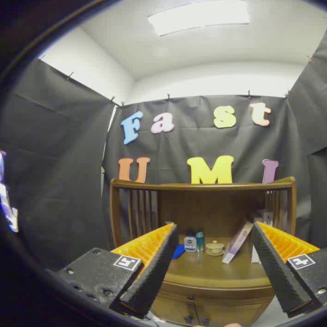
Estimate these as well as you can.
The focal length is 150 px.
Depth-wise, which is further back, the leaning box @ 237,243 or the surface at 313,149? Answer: surface at 313,149
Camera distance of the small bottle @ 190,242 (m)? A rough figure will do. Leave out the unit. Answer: 0.63
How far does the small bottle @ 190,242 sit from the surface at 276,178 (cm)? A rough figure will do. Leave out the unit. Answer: 79
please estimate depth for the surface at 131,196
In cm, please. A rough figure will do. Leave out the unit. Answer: 60
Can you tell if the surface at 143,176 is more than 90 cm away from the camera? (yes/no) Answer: yes
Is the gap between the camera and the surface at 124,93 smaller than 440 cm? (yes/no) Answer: yes
